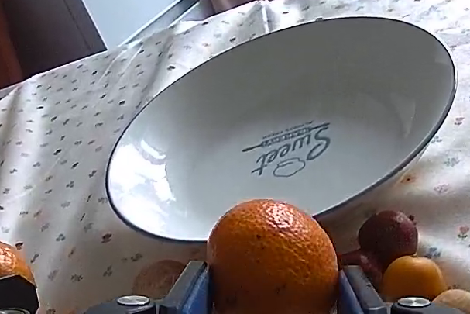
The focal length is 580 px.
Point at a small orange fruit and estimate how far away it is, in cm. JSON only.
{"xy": [414, 274], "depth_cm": 21.6}
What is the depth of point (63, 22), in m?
1.11
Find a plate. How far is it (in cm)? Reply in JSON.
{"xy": [310, 113], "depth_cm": 36.6}
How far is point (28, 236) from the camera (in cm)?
37.1
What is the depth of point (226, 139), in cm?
37.3
